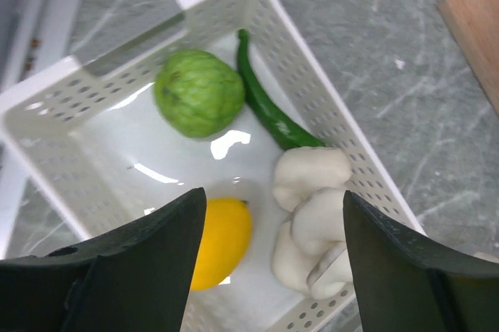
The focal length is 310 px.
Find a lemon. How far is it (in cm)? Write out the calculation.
Location: (224, 242)
Opposite edges: (216, 285), (233, 197)
Span in the image = √((233 − 216)² + (285 − 197)²) = 90 px
Physical span ≈ 7.5 cm
Distance = focal length × physical span ÷ span in the image = 310 × 7.5 ÷ 90 = 25.8 cm
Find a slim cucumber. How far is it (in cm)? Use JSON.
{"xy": [271, 118], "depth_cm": 29.4}
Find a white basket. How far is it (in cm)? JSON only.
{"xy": [328, 107], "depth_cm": 26.7}
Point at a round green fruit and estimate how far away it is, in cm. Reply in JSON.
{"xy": [198, 93], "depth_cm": 23.7}
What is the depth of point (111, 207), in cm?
25.9
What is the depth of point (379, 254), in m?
0.09
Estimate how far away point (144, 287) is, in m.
0.09
